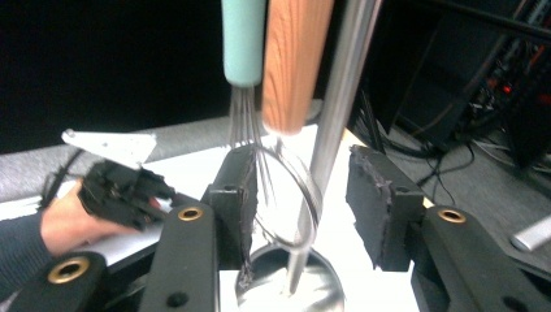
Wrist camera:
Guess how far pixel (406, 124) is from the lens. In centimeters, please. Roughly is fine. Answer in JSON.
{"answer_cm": 168}
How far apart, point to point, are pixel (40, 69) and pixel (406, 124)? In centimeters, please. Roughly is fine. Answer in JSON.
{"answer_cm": 177}
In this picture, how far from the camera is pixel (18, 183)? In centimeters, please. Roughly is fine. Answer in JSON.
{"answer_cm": 127}
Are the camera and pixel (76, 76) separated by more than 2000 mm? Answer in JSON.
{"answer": false}
